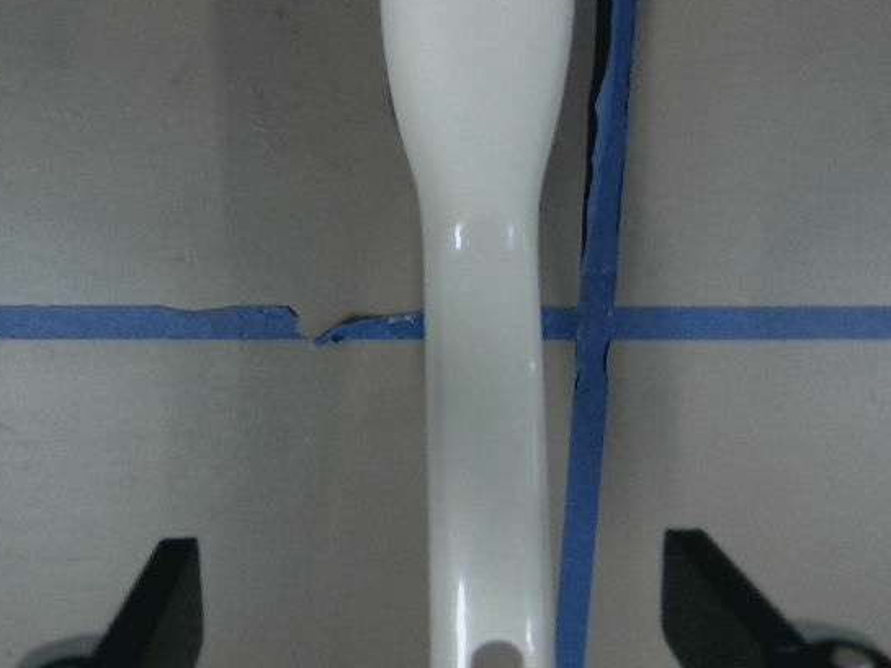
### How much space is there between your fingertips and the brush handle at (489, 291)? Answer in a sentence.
Measured from the fingertips, the brush handle at (489, 291) is 0.059 m away.

